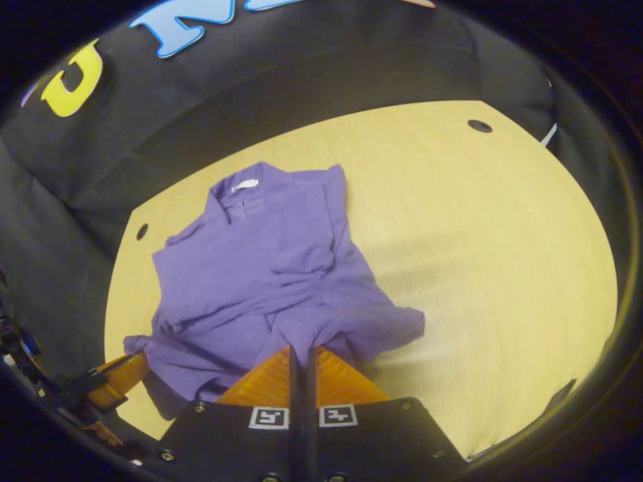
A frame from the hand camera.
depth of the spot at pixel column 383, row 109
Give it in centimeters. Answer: Depth: 42.3 centimeters.
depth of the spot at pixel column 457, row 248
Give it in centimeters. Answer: Depth: 23.4 centimeters.
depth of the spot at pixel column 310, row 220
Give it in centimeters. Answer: Depth: 28.2 centimeters.
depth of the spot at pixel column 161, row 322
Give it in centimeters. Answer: Depth: 24.7 centimeters.
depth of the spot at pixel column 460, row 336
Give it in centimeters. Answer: Depth: 18.4 centimeters.
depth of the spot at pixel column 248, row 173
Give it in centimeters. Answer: Depth: 39.2 centimeters.
